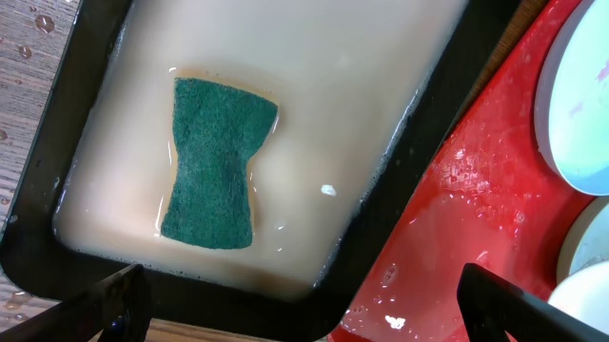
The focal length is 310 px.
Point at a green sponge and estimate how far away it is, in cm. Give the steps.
Position in the image: (223, 115)
Edges: (197, 245), (227, 87)
Size in pixels = sqrt((227 - 197)^2 + (245 - 87)^2) = 161 px
Physical size: about 10.1 cm
Depth = focal length * physical size / size in pixels = 310 * 10.1 / 161 = 19.4 cm
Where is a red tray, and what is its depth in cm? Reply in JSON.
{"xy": [493, 209], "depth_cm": 26.0}
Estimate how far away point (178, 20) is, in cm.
16.1
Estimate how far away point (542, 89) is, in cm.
23.4
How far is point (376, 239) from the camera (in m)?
0.200
